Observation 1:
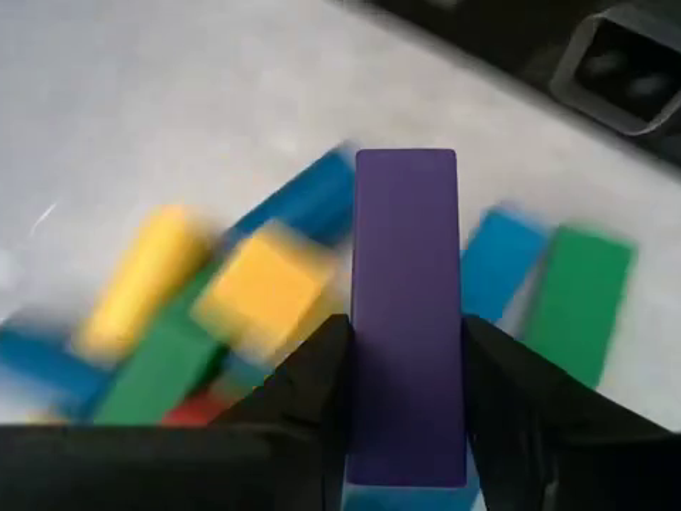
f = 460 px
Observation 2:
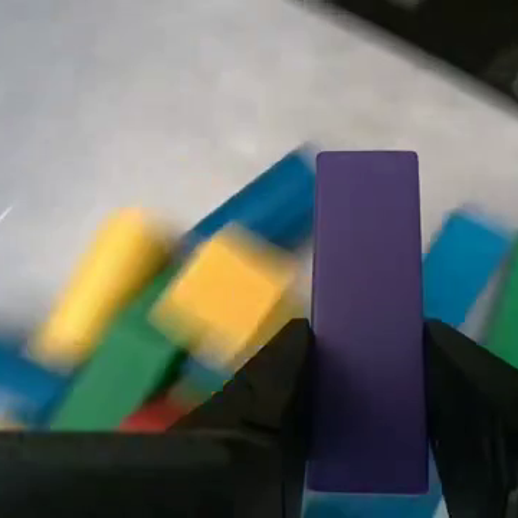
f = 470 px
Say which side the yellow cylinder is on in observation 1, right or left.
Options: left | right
left
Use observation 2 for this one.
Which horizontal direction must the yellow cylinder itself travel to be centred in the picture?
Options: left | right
right
